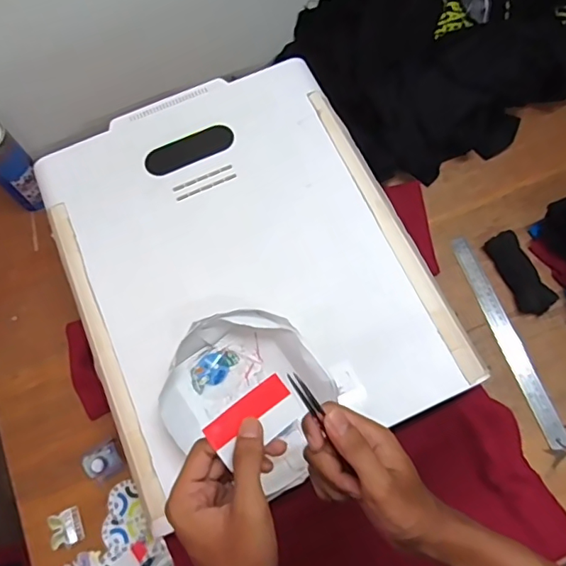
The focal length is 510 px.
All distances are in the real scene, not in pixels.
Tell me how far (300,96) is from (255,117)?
0.07 m

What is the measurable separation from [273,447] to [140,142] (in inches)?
18.35

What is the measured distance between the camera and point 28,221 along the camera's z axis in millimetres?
856

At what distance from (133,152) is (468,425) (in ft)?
1.79

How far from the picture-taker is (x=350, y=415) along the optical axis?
0.41 meters

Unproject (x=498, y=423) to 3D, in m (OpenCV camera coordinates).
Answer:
(0.271, 0.176, 0.641)

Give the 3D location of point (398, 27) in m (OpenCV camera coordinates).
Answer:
(0.183, -0.406, 0.812)

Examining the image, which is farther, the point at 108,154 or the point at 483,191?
the point at 483,191

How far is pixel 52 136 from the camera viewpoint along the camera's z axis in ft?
2.75

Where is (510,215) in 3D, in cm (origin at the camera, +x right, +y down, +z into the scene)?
(35.7, -10.5, 80.2)

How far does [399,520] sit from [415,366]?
0.738ft

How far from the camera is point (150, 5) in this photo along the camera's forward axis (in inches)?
32.38

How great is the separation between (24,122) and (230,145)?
0.36m

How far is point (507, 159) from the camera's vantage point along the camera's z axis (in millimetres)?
835

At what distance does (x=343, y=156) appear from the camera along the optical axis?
2.167ft

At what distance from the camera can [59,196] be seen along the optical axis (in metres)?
0.66

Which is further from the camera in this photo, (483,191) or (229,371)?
(483,191)

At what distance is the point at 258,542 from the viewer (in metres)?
0.34

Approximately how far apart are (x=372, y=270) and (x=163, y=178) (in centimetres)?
29.3

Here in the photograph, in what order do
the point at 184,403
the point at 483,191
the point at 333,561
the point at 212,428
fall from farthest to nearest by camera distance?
the point at 483,191 > the point at 333,561 > the point at 184,403 > the point at 212,428

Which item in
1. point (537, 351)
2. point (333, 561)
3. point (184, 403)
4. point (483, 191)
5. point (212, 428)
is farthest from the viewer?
point (483, 191)

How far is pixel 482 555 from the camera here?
0.38m
